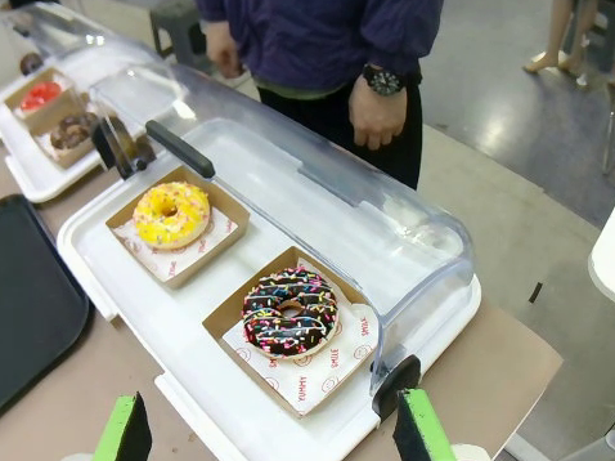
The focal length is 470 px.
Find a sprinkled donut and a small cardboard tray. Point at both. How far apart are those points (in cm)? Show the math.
Sprinkled donut: at (296, 287), depth ≈ 45.2 cm
Small cardboard tray: at (302, 381), depth ≈ 43.3 cm
Difference in the image plane ≈ 8.9 cm
Depth difference = 45.2 − 43.3 = 1.9 cm
Straight-line distance = √(difference in the image plane² + depth difference²) = √(8.9² + 1.9²) = 9.1 cm
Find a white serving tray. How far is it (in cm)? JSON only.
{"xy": [279, 455], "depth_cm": 39.5}
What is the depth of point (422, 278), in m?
0.309
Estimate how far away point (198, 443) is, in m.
0.413
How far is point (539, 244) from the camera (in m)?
1.512
